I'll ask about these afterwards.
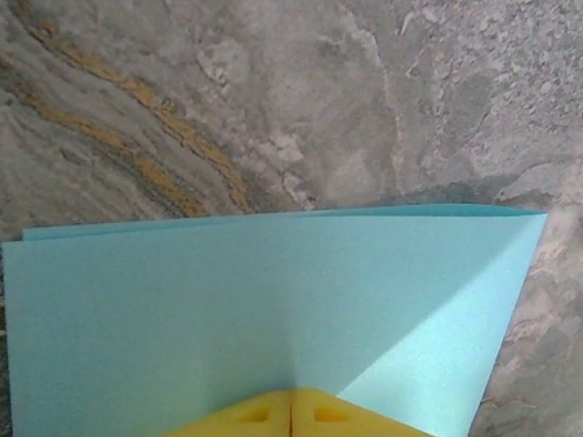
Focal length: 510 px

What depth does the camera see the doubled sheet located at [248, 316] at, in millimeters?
80
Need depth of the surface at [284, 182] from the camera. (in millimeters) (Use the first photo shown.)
76
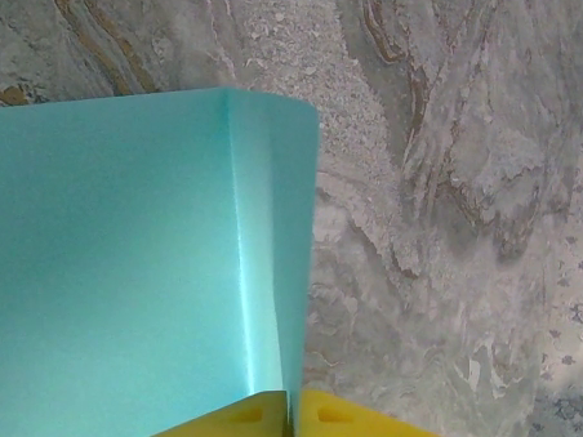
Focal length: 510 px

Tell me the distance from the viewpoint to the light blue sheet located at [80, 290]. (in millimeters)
119
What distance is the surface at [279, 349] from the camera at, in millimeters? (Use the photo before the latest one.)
85
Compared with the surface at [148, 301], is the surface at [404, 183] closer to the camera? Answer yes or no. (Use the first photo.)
No
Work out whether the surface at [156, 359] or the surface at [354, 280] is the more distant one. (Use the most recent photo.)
surface at [354, 280]
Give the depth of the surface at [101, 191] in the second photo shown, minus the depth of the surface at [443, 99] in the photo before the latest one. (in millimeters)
30
